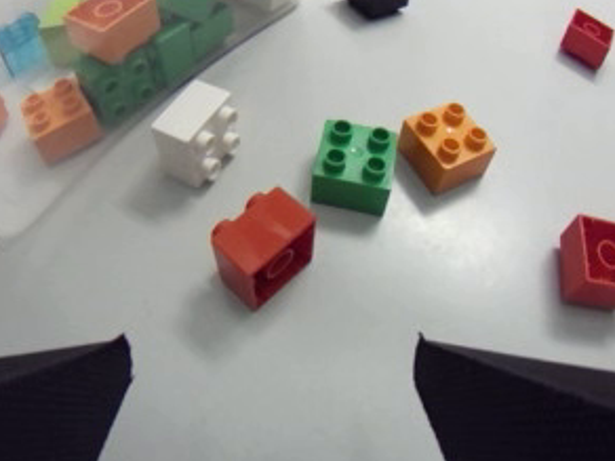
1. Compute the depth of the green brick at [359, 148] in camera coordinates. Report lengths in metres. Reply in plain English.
The green brick at [359, 148] is at a depth of 0.19 metres.
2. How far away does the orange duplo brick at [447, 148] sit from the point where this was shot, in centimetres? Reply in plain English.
The orange duplo brick at [447, 148] has a depth from the camera of 19 centimetres.
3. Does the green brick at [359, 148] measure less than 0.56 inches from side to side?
no
